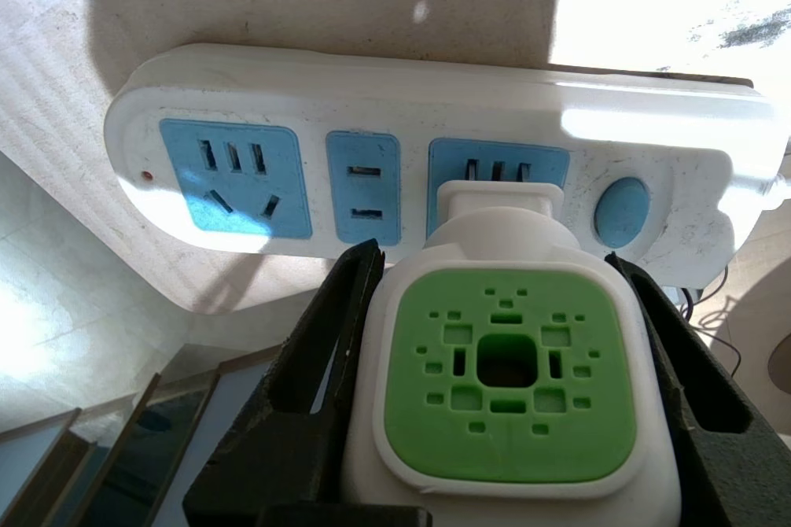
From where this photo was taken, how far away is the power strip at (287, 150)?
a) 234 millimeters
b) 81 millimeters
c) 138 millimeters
c
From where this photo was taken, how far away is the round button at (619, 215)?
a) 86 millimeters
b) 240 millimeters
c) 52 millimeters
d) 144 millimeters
d
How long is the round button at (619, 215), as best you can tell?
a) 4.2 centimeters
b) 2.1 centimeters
b
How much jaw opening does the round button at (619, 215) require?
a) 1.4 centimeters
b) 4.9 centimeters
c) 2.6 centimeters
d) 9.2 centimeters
a
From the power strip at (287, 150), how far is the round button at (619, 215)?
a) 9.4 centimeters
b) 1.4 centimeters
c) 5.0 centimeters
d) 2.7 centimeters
a
